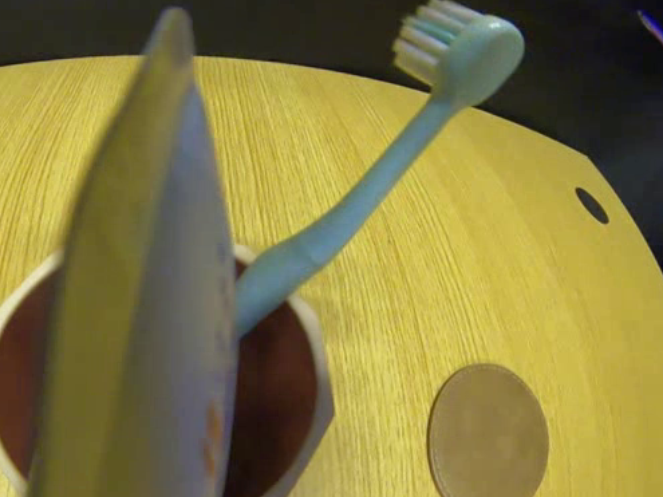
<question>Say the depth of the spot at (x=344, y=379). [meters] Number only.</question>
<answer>0.233</answer>
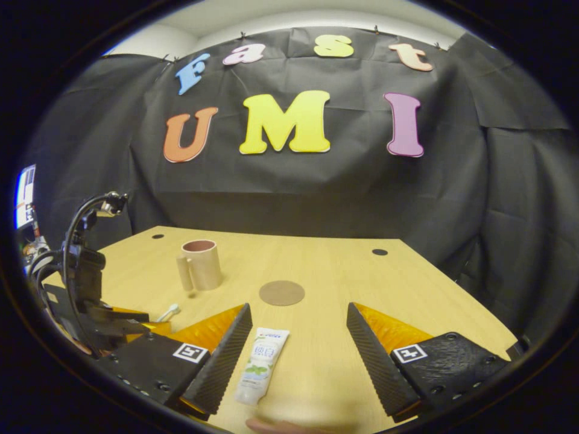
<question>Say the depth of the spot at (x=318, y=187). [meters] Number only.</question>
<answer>0.653</answer>
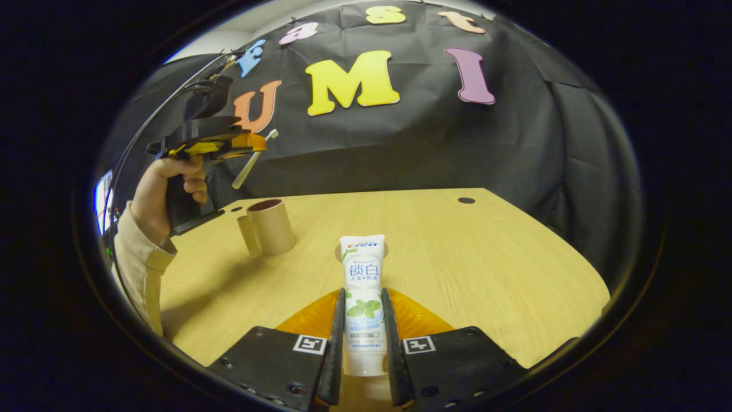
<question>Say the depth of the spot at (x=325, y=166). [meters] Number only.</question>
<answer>0.624</answer>
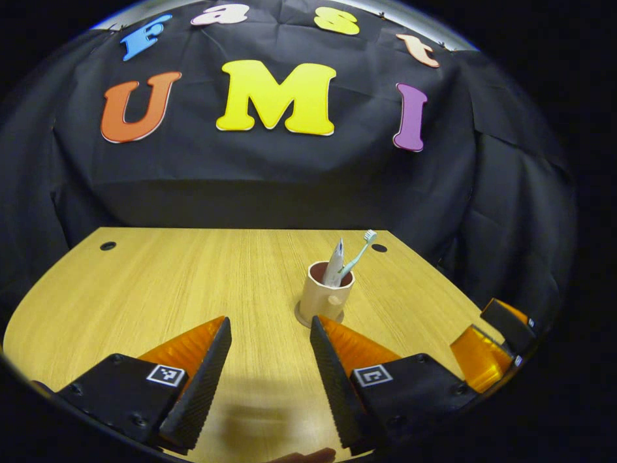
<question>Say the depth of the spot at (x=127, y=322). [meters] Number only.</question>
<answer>0.194</answer>
